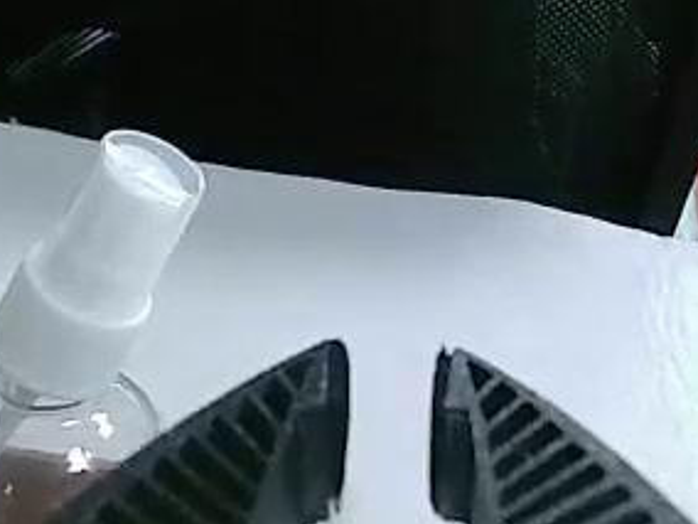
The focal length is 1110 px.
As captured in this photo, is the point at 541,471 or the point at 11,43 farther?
the point at 11,43

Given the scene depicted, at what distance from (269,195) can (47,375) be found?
0.954 ft

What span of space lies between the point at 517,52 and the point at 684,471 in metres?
0.26

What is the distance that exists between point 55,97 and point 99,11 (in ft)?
0.23

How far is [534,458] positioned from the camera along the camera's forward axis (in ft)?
0.38

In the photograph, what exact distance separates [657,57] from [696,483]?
10.45 inches

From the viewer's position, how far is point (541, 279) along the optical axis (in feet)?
1.45

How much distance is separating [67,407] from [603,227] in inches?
13.06

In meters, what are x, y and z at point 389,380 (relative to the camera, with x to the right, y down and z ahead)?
(0.014, 0.040, 0.375)

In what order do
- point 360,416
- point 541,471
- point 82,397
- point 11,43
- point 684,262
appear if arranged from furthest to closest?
point 11,43 → point 684,262 → point 360,416 → point 82,397 → point 541,471

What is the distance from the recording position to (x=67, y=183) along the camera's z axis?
1.532 feet

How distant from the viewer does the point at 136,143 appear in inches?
7.12

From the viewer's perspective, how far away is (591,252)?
46.4 cm

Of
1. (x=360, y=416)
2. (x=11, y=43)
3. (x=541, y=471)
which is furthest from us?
(x=11, y=43)

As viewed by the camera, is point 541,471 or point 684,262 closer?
point 541,471

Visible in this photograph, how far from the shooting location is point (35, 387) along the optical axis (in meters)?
0.19

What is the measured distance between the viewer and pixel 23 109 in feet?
2.09

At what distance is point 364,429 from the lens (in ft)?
1.16

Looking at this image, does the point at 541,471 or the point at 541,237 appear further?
the point at 541,237

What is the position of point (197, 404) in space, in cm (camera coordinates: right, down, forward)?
(-4.7, 4.5, 35.4)

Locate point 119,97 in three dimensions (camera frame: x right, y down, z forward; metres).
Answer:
(-0.125, -0.090, 0.611)

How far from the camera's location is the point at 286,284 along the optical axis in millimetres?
421

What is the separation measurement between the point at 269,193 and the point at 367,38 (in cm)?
11.2
